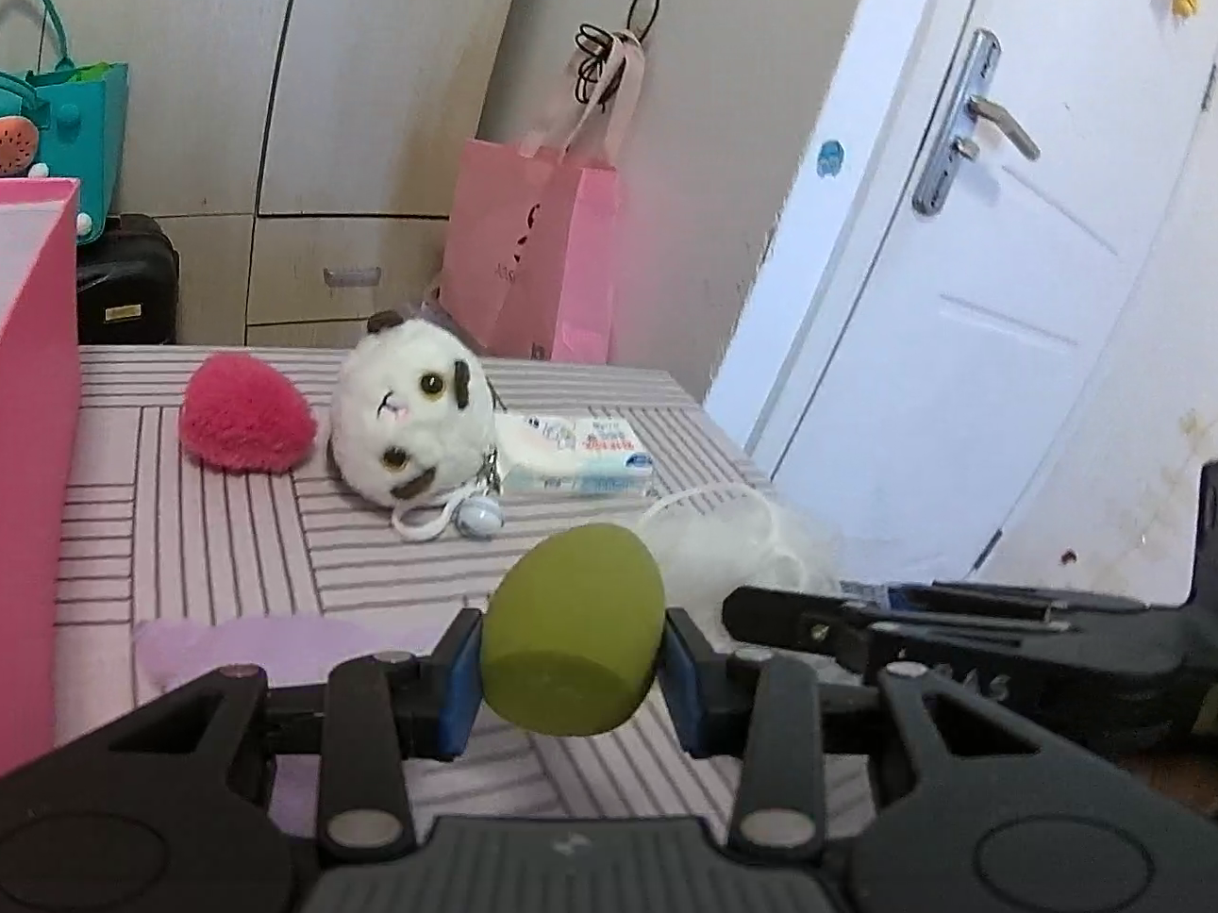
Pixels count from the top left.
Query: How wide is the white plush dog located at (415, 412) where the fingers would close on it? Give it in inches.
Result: 3 inches
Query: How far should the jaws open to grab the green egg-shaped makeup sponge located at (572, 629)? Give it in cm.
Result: 4 centimeters
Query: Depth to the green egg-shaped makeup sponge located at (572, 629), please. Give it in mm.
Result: 132 millimeters
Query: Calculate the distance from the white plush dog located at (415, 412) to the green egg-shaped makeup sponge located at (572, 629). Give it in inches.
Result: 6 inches
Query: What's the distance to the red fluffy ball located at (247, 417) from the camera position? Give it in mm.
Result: 273 millimeters
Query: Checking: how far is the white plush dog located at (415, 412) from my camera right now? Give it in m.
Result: 0.27 meters
